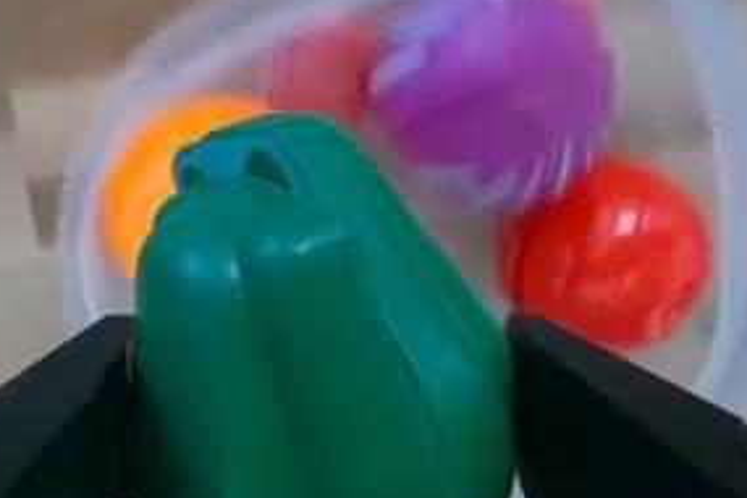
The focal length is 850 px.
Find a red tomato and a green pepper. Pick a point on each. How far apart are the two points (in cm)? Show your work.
Red tomato: at (604, 255), depth ≈ 20.2 cm
Green pepper: at (323, 462), depth ≈ 8.2 cm
Offset across the image ≈ 7.7 cm
Depth offset = 20.2 − 8.2 = 12.0 cm
Distance = √(offset across the image² + depth offset²) = √(7.7² + 12.0²) = 14.3 cm
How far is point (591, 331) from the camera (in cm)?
20.9
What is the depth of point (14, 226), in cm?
21.9
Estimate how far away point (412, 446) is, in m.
0.082
